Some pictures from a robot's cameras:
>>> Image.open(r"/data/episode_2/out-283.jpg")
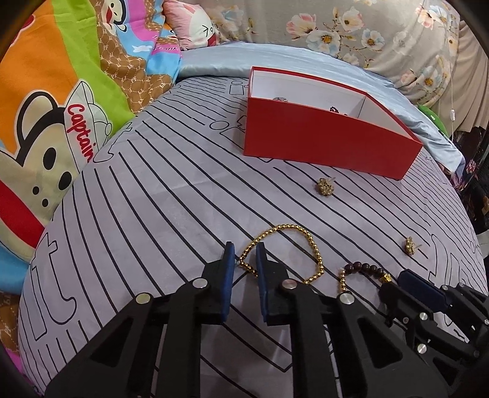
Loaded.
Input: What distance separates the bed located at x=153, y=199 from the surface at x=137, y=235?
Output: approx. 3.6 cm
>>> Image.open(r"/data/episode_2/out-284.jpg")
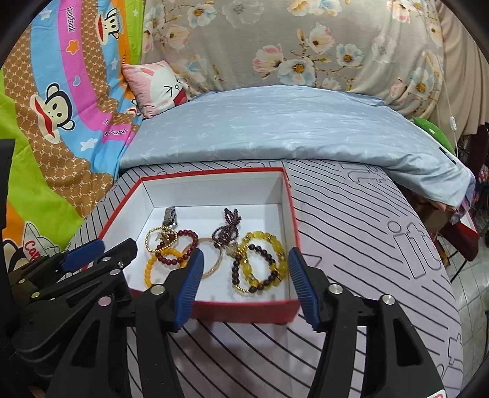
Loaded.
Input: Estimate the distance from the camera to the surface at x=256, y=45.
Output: approx. 76.0 cm
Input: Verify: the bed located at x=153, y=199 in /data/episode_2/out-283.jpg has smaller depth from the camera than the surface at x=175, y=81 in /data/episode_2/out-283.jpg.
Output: yes
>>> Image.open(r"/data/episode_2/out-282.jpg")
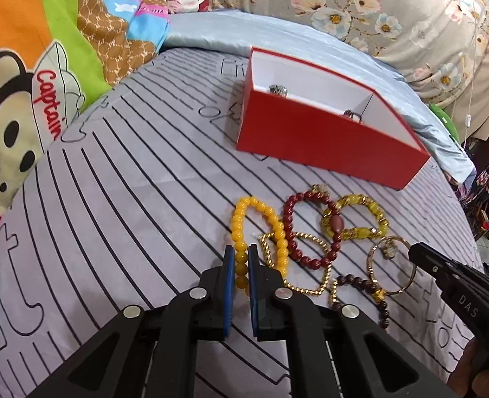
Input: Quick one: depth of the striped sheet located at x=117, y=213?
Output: approx. 13.8 cm
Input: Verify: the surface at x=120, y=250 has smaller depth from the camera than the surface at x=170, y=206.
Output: yes
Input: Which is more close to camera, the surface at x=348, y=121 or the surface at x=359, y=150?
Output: the surface at x=348, y=121
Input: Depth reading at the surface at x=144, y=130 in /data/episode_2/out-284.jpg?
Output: approx. 60.2 cm
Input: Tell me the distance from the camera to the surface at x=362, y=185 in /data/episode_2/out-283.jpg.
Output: approx. 18.3 cm
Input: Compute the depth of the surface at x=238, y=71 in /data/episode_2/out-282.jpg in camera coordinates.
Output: approx. 34.5 cm
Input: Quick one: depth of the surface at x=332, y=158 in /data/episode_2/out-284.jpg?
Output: approx. 37.6 cm
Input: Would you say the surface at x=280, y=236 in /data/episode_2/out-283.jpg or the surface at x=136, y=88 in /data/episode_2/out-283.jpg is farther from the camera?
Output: the surface at x=136, y=88 in /data/episode_2/out-283.jpg
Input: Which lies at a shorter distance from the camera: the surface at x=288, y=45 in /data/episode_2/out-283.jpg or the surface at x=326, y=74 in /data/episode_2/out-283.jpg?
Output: the surface at x=326, y=74 in /data/episode_2/out-283.jpg
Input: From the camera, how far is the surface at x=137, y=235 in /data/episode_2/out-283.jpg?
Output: approx. 12.7 cm
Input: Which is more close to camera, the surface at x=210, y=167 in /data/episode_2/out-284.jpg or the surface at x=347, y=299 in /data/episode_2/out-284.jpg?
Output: the surface at x=347, y=299 in /data/episode_2/out-284.jpg
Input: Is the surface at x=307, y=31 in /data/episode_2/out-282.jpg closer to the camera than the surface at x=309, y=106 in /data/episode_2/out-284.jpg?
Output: no
